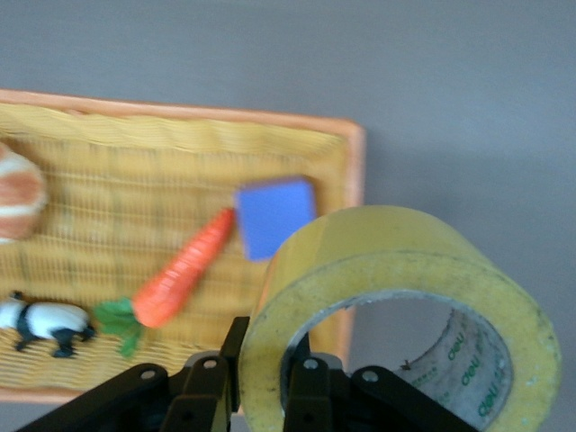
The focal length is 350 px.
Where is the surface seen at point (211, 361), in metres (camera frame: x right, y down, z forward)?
(-0.027, 0.049, 0.120)

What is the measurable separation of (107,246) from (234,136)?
0.590 feet

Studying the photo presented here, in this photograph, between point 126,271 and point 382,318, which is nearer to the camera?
point 126,271

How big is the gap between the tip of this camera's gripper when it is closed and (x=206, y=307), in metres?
0.226

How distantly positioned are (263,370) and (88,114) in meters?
0.260

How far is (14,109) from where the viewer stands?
0.280 m

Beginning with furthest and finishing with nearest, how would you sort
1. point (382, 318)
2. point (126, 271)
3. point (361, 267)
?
point (382, 318)
point (126, 271)
point (361, 267)

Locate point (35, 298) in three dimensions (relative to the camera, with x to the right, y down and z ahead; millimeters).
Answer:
(-273, 84, 369)

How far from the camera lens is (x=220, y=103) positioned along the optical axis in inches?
13.10

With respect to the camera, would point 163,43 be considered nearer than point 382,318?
Yes

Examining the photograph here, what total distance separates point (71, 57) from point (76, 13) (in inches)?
1.46

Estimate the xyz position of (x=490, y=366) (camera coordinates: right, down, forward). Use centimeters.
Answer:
(7.5, 5.5, 13.0)

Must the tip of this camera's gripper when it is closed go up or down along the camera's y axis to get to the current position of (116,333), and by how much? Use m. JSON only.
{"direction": "down", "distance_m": 0.055}

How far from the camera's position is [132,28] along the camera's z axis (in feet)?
1.033

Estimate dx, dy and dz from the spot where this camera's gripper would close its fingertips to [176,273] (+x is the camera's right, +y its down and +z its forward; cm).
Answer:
(-9.9, -1.1, 17.0)

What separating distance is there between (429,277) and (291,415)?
56 mm

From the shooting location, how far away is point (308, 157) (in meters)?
0.329

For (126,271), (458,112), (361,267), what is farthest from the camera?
(126,271)

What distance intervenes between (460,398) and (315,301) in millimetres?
82

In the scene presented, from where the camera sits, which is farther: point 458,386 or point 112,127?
point 112,127

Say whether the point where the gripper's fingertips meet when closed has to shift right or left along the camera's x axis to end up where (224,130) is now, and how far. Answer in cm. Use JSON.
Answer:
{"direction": "left", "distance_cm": 4.5}

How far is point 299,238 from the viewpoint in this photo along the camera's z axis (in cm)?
14.0

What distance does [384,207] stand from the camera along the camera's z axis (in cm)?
13.9

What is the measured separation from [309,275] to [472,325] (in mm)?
82

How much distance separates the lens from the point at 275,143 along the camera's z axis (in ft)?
1.025

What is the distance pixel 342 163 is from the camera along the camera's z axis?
0.295 meters

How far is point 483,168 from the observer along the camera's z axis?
0.355 metres
